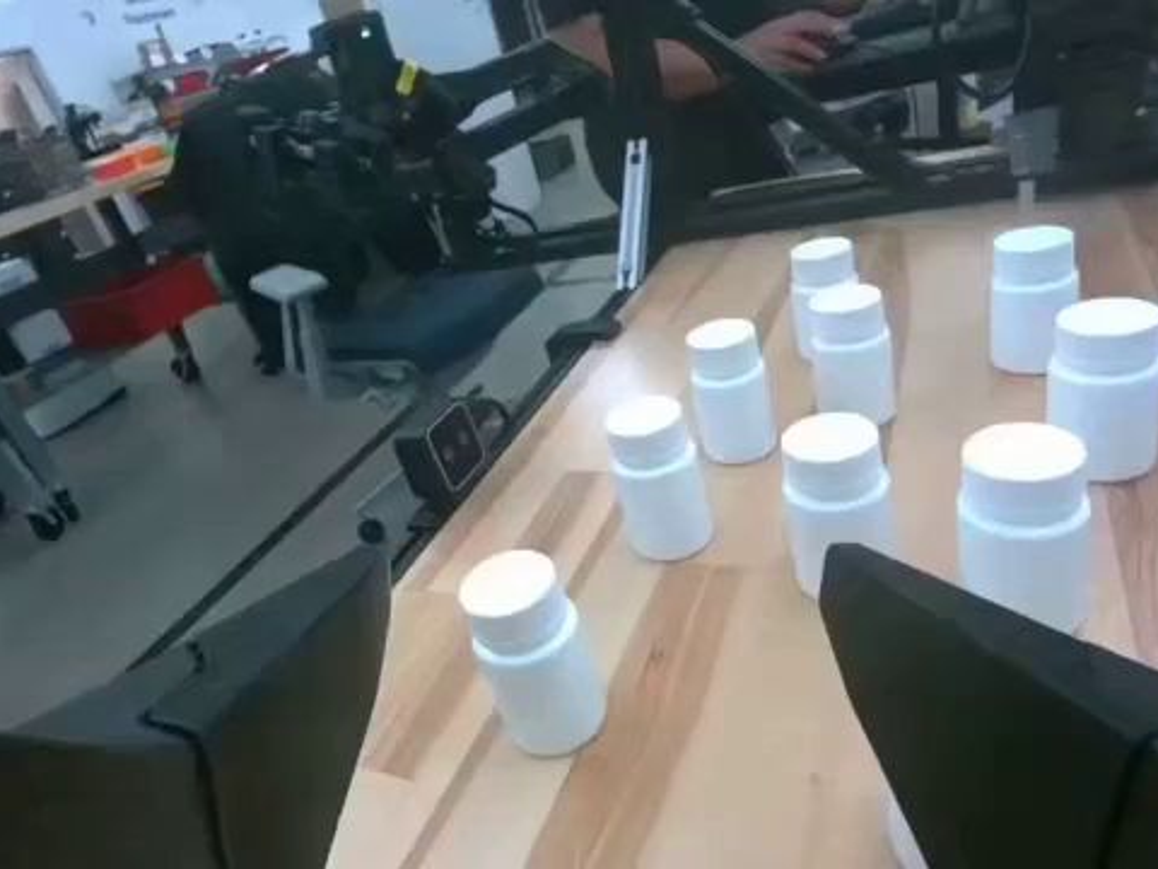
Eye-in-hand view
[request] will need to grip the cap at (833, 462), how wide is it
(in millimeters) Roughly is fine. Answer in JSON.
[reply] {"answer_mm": 34}
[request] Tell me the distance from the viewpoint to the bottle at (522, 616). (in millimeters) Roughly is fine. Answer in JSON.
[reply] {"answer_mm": 263}
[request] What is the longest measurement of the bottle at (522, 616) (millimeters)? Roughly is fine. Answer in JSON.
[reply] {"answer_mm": 77}
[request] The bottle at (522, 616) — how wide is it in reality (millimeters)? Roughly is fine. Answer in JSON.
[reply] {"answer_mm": 37}
